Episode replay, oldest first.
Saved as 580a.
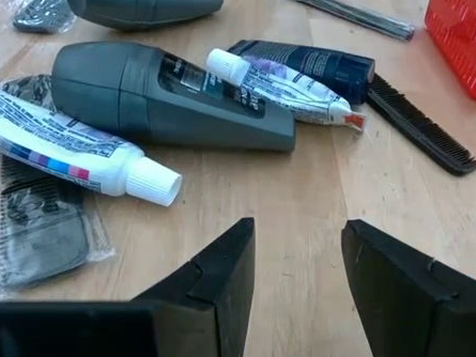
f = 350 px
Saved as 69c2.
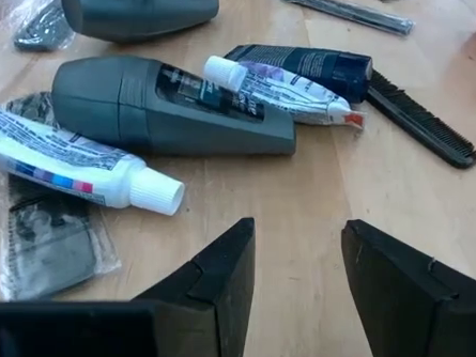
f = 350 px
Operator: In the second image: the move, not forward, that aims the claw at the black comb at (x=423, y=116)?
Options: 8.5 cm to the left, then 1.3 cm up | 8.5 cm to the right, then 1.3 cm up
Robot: 8.5 cm to the right, then 1.3 cm up
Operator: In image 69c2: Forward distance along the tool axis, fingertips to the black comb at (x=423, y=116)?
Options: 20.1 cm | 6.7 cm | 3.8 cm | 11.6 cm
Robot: 11.6 cm
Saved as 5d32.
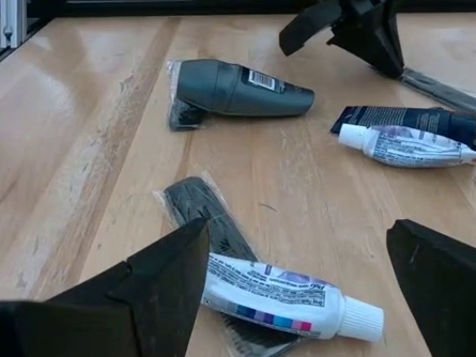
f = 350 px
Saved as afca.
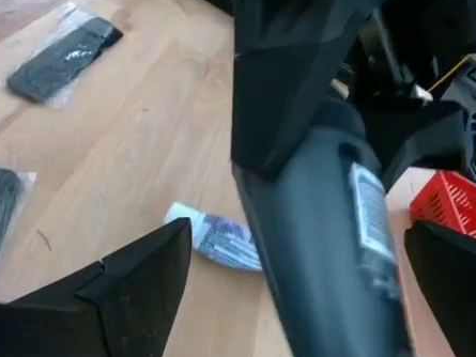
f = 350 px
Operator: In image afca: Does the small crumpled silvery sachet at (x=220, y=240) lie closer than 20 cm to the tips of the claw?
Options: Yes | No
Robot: Yes
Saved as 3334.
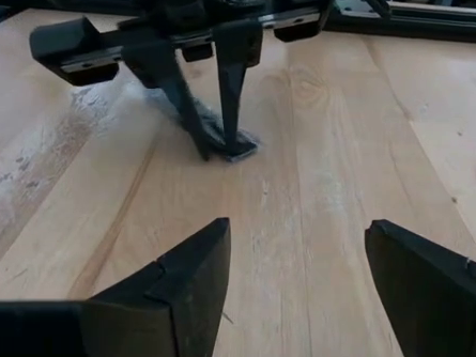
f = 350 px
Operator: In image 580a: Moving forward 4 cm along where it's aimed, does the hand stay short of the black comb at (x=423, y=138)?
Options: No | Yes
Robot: Yes
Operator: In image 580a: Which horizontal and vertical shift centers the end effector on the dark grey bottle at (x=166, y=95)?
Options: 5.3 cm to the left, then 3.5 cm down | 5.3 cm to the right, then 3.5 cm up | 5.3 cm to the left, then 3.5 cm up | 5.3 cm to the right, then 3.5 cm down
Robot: 5.3 cm to the left, then 3.5 cm up
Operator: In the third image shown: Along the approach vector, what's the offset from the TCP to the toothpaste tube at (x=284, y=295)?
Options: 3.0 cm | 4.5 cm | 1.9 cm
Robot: 3.0 cm
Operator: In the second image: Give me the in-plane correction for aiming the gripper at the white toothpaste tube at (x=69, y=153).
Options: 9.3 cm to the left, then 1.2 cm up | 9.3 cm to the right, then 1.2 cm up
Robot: 9.3 cm to the left, then 1.2 cm up
